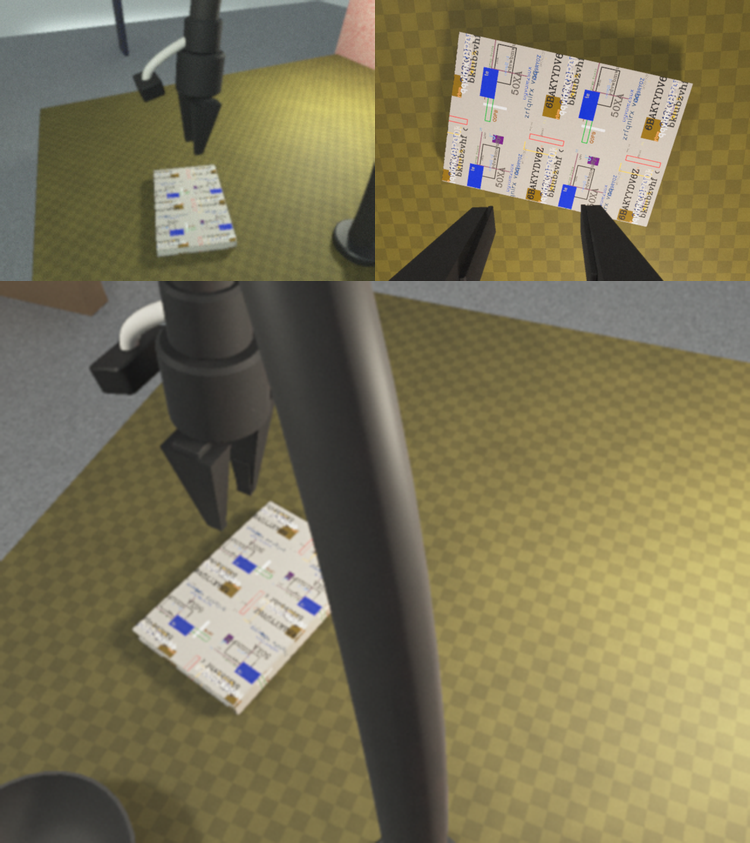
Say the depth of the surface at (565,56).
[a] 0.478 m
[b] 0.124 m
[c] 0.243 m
[c] 0.243 m
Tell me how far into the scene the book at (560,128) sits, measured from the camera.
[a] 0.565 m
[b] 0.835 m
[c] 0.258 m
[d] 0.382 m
[c] 0.258 m
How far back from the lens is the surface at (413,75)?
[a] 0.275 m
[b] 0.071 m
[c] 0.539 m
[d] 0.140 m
[a] 0.275 m
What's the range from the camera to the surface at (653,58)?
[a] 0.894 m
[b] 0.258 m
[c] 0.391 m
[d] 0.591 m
[b] 0.258 m
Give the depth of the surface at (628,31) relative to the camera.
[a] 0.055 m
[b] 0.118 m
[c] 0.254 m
[c] 0.254 m
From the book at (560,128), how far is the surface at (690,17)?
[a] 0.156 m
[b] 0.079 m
[a] 0.156 m
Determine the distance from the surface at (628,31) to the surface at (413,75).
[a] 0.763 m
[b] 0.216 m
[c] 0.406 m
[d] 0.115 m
[b] 0.216 m
